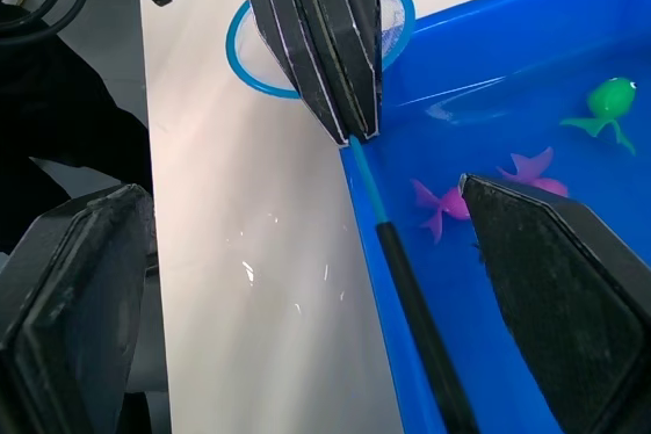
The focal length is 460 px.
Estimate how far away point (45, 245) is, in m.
0.065
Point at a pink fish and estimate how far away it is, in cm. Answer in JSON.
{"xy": [435, 203], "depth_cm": 24.3}
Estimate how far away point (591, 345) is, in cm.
6.2
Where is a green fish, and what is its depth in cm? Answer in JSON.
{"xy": [610, 101], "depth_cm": 22.7}
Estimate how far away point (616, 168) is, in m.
0.222
